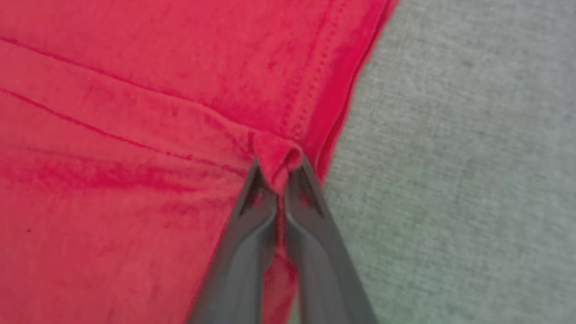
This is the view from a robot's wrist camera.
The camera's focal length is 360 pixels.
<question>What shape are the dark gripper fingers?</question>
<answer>They are long and narrow, tapering toward their tips.</answer>
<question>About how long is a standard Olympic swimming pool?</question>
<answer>50 meters</answer>
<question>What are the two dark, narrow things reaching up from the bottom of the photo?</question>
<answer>Gripper fingers</answer>
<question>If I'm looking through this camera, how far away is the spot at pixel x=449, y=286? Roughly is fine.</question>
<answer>Looks like 101mm.</answer>
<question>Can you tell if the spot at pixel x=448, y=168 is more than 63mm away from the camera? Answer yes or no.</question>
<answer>Yes</answer>
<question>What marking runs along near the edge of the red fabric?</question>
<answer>A line of stitching runs along near its edge.</answer>
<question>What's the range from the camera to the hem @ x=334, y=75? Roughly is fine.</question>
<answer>It's about 103mm away.</answer>
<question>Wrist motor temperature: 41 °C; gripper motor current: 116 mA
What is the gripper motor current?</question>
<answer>The gripper motor current is 116 mA.</answer>
